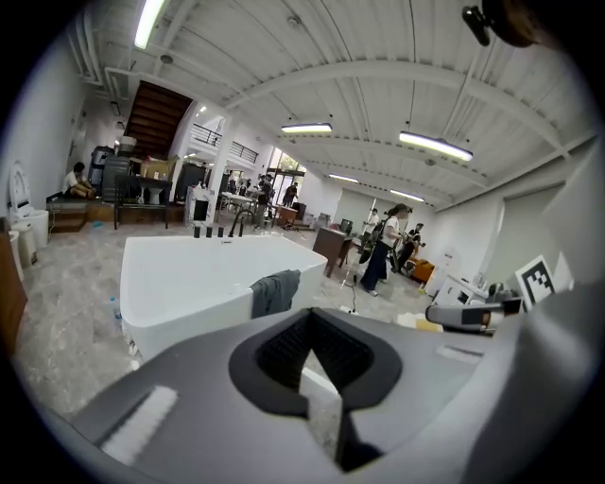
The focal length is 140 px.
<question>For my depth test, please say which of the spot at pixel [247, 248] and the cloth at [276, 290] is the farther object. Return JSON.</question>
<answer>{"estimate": "spot at pixel [247, 248]"}</answer>
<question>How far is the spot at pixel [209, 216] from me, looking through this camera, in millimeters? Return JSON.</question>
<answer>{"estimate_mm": 2574}</answer>
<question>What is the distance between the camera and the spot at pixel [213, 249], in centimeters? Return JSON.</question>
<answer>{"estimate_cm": 98.5}</answer>
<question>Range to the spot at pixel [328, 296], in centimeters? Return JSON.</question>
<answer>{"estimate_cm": 172.5}</answer>
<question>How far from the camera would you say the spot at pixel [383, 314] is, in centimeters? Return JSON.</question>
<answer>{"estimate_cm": 163.5}</answer>
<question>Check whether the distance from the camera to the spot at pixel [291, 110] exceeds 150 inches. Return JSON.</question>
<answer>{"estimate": false}</answer>
